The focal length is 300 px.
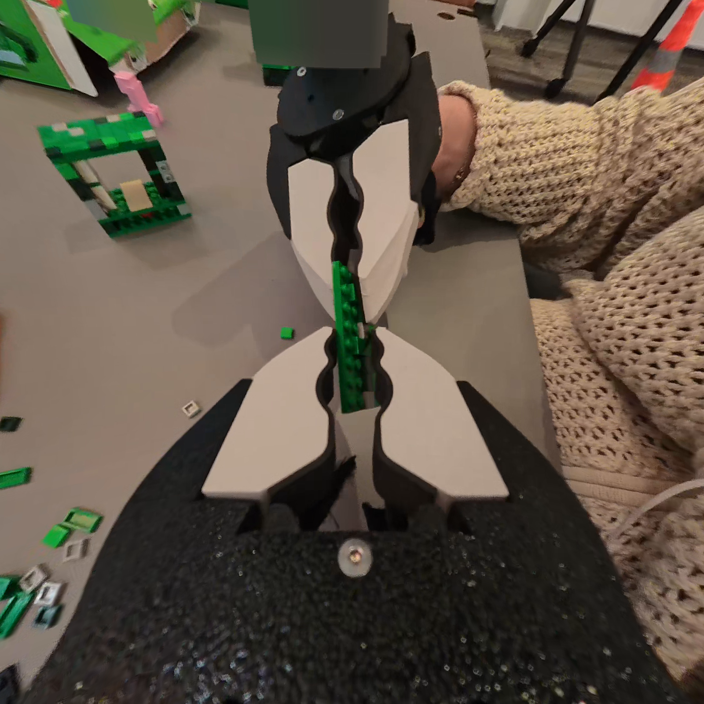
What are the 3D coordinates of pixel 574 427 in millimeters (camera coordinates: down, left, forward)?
(49, -145, 192)

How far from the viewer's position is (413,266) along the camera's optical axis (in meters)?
0.262

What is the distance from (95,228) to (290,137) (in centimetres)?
19.7

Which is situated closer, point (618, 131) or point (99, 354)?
point (99, 354)

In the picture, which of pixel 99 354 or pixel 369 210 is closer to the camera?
pixel 369 210

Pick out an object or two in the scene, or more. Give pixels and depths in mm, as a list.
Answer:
- table (133,323): 207 mm
- long green lego plate (351,343): 123 mm
- cream knit sweater (590,266): 315 mm

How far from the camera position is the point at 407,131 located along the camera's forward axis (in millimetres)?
133

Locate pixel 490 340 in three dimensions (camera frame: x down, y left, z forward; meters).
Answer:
(-0.009, -0.110, 0.235)

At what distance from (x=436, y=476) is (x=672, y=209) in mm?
311

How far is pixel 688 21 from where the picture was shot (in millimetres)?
978

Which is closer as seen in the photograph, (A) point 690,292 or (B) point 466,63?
(A) point 690,292

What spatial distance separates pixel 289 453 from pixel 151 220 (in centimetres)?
26.8

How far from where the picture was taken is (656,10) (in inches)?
94.86

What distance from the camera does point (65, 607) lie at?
0.137 meters

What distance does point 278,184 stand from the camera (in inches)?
6.24

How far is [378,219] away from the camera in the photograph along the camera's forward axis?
0.131m

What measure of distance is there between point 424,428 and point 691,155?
312 millimetres

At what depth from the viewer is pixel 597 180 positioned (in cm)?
25.7
